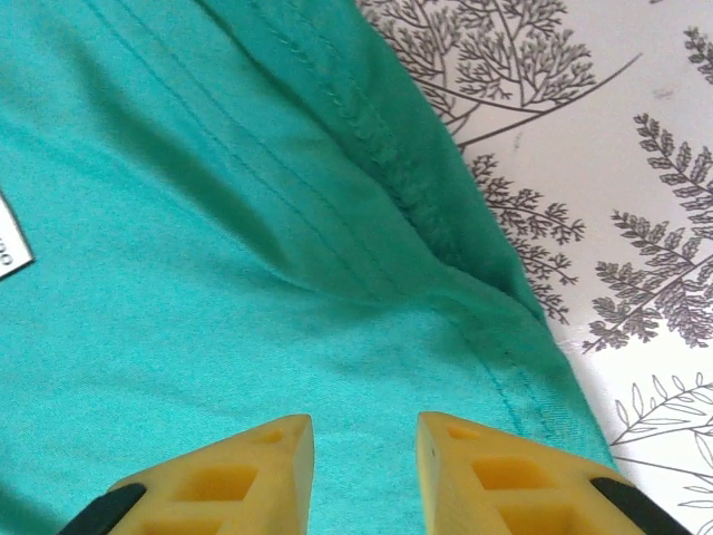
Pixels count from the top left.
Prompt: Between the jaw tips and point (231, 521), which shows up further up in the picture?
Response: The jaw tips are further up in the picture.

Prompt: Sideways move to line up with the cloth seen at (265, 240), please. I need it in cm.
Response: The off-center distance of the cloth seen at (265, 240) from the gripper centerline is 2.5 cm to the left.

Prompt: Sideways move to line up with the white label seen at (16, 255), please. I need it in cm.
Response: The off-center distance of the white label seen at (16, 255) from the gripper centerline is 10.6 cm to the left.

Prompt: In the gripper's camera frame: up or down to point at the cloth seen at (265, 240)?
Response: In the camera picture, the jaws need to travel toward the cloth seen at (265, 240) by going up.

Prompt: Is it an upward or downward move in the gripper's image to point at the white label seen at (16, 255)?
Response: To face the white label seen at (16, 255) head-on, the arm should shift in its camera frame up.

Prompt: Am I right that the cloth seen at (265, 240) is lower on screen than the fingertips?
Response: No.

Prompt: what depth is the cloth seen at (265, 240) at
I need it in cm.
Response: In this image, the depth of the cloth seen at (265, 240) is roughly 11.4 cm.

